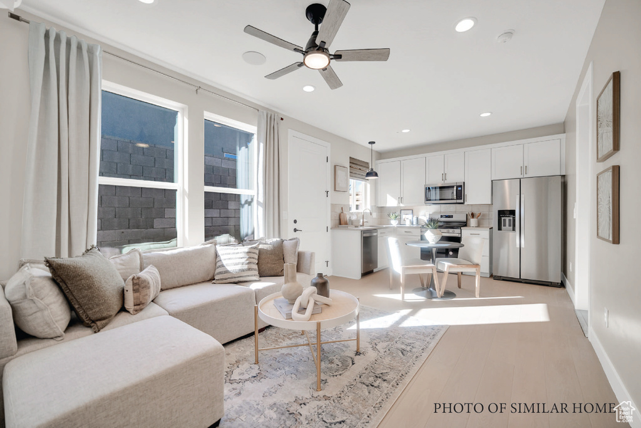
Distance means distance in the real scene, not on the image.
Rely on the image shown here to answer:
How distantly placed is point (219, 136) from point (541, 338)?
12.9ft

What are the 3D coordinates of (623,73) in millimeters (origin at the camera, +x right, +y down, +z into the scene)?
(1769, -823, 1638)

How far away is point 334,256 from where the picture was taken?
511cm

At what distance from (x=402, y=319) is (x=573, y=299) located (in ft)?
7.56

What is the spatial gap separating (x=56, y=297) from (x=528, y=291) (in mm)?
5123

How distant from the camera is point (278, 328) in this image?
9.00 ft

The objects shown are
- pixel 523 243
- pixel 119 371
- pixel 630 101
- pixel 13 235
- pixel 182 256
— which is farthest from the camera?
pixel 523 243

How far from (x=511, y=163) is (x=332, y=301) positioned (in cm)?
448

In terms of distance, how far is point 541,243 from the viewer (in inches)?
169

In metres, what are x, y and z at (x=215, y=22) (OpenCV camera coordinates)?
(-0.82, -1.49, 2.19)

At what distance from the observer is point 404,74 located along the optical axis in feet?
9.66

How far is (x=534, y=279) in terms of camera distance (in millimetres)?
4352

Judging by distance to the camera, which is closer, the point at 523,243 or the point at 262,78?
the point at 262,78

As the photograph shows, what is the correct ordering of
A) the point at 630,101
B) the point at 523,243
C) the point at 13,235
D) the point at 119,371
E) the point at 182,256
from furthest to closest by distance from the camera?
the point at 523,243 > the point at 182,256 > the point at 13,235 > the point at 630,101 > the point at 119,371

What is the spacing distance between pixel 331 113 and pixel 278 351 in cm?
325

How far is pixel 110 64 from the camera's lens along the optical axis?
8.18ft

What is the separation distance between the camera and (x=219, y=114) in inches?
132

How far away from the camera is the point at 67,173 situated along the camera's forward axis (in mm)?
2182

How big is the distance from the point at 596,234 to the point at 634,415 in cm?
123

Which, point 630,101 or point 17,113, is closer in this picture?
point 630,101

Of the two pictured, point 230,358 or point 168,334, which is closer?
point 168,334

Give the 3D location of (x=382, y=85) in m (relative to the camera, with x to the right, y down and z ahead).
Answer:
(0.71, -1.47, 3.21)

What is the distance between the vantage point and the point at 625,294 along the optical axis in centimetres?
158
